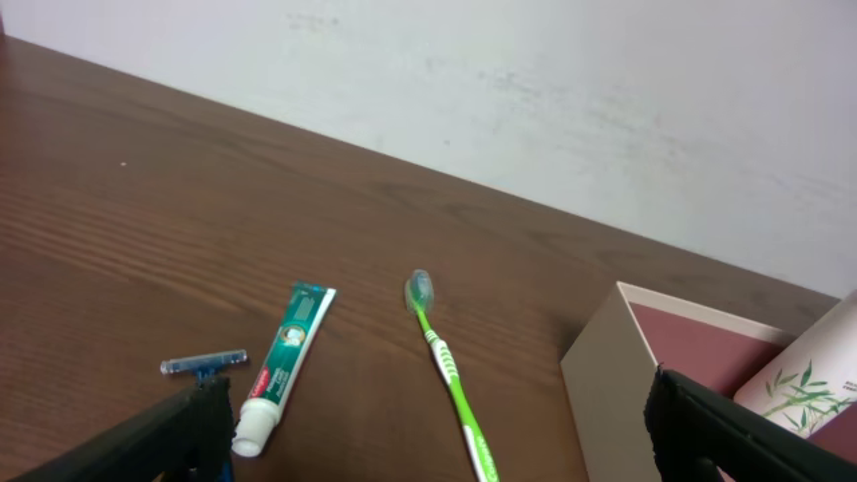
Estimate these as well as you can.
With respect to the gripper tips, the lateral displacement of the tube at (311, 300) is 9 centimetres to the left.
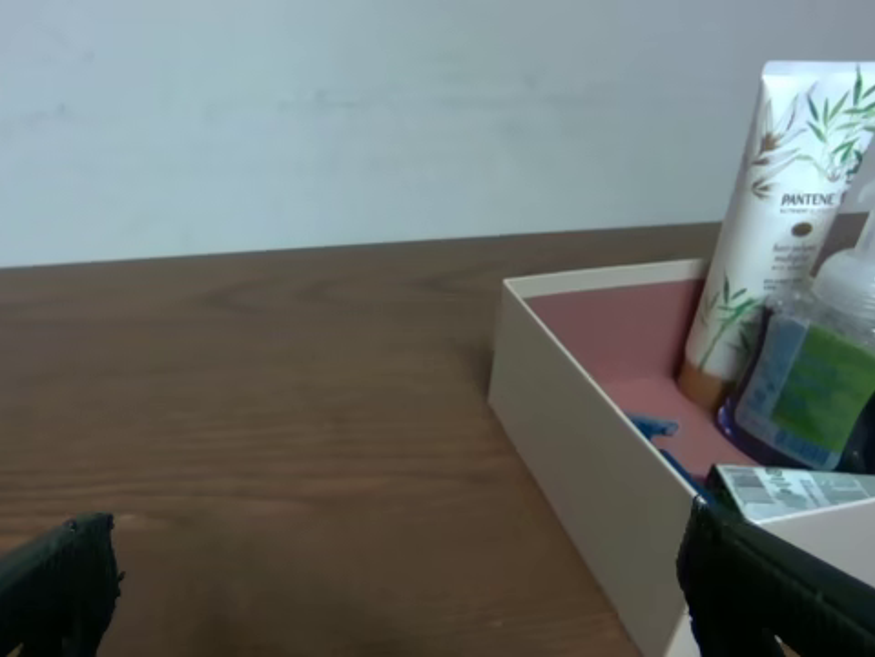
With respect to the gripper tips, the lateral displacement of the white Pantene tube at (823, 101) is 22 centimetres to the right.
